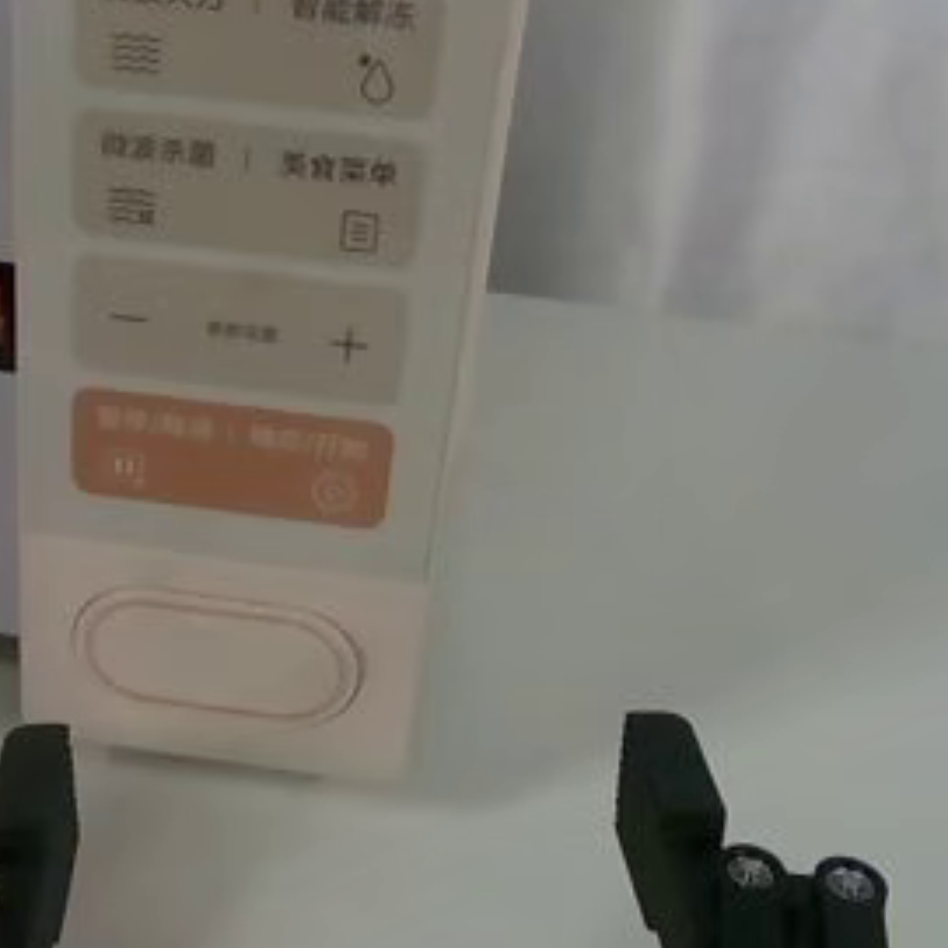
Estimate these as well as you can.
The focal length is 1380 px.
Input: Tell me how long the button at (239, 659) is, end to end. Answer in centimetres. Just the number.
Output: 5.7
